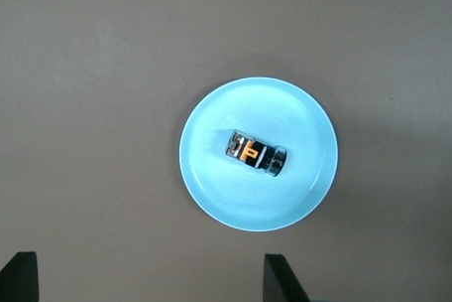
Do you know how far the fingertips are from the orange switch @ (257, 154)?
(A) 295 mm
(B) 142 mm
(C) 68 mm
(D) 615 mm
(A)
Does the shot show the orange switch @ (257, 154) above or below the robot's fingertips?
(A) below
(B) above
(B)
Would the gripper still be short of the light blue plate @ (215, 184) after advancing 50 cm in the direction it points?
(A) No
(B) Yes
(A)
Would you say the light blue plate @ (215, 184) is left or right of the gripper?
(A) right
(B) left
(A)
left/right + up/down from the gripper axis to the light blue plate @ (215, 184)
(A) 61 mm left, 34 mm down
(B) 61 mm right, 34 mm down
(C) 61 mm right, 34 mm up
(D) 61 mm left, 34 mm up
(B)
